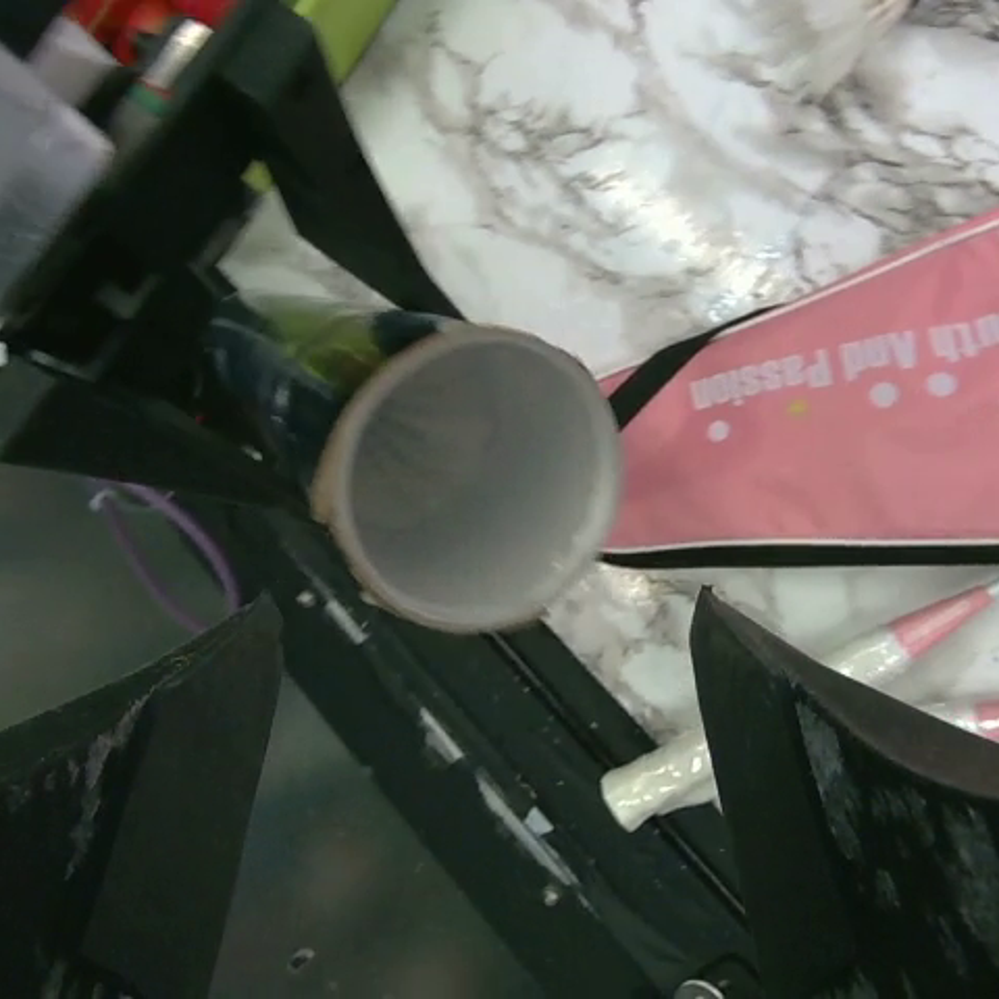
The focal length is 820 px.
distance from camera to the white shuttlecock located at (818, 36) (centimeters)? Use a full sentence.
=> From the lens, the white shuttlecock located at (818, 36) is about 41.8 cm away.
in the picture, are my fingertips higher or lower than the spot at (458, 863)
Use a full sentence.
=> The fingertips are higher in the picture.
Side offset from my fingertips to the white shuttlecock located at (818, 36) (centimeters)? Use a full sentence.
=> Measured left/right from the fingertips, the white shuttlecock located at (818, 36) sits 16.5 cm right.
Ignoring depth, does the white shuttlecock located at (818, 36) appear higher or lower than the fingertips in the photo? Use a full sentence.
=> In the photo, the white shuttlecock located at (818, 36) appears higher than the fingertips.
